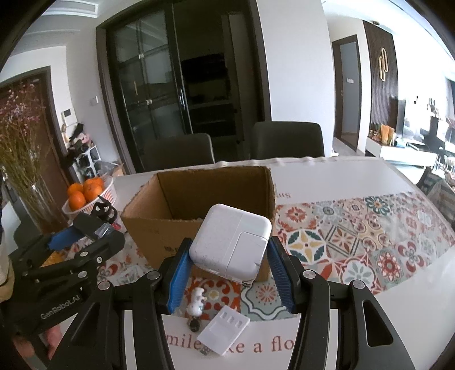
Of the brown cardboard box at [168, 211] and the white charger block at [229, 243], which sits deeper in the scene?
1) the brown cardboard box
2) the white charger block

1)

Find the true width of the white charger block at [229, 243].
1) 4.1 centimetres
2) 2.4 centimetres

1)

